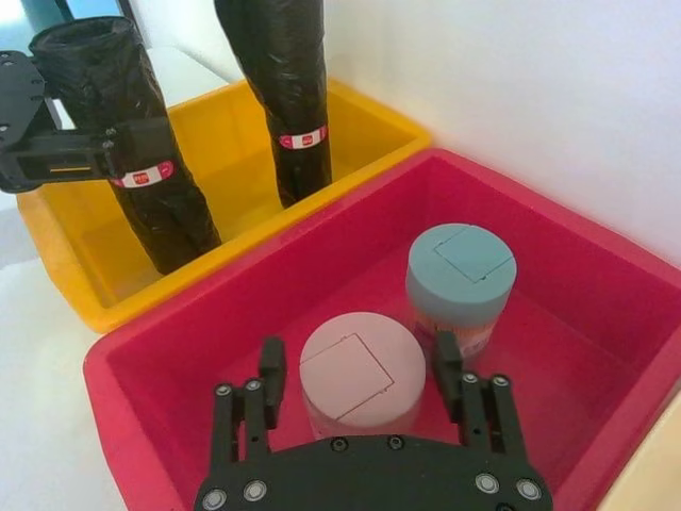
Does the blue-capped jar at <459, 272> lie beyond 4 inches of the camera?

yes

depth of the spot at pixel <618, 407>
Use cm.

Close to 15.9 centimetres.

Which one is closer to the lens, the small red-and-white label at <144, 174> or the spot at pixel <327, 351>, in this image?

The spot at pixel <327, 351> is closer.

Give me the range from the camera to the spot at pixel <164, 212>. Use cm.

25.4 centimetres, roughly.

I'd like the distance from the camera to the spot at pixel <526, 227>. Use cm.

Close to 24.9 centimetres.

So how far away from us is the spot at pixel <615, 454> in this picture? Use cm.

It's roughly 14.7 centimetres from the lens.

